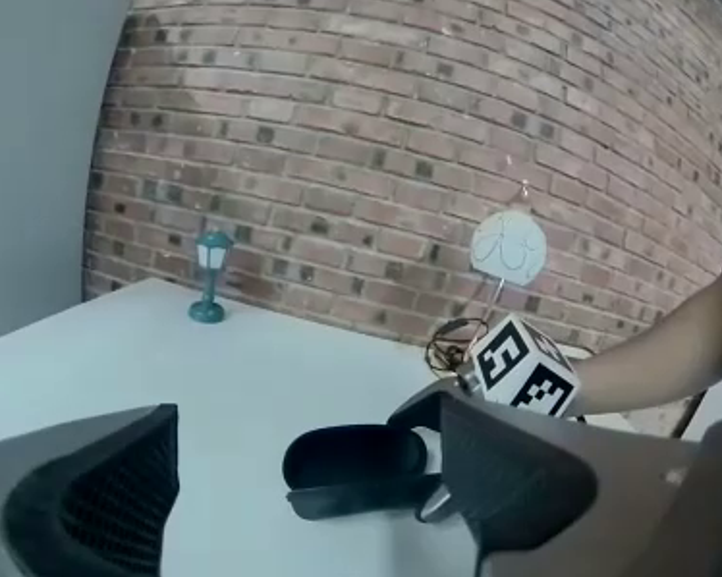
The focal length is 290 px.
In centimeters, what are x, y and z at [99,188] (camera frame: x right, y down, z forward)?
(-70.4, -26.7, 57.0)

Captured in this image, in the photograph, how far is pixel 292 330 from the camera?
61.9 cm

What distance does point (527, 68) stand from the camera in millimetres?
563

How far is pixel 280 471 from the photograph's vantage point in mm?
286

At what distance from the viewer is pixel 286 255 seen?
65.5 centimetres

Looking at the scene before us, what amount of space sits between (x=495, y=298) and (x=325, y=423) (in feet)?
1.45

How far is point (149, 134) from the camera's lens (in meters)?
0.55

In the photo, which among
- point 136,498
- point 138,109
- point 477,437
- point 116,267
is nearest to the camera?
point 136,498

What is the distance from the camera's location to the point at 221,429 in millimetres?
310

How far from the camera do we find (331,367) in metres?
0.53

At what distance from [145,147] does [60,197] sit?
24.5 cm

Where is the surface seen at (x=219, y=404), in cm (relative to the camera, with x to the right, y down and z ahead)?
(-18.2, 15.8, 34.6)

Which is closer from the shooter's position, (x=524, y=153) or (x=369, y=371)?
(x=369, y=371)

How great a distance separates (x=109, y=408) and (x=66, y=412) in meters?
0.05

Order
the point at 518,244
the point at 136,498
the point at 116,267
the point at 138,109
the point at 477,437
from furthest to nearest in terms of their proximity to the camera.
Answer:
1. the point at 116,267
2. the point at 138,109
3. the point at 518,244
4. the point at 477,437
5. the point at 136,498

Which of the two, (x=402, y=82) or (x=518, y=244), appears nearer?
(x=518, y=244)

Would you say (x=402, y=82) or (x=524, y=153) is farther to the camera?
(x=524, y=153)

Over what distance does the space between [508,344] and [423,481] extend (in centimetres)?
15.3

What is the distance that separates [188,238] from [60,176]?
344mm

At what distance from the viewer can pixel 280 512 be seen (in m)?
0.24

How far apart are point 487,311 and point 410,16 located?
0.69 m

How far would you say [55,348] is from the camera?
28.8 centimetres

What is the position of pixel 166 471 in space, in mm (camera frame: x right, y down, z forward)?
(-52, 54, 65)
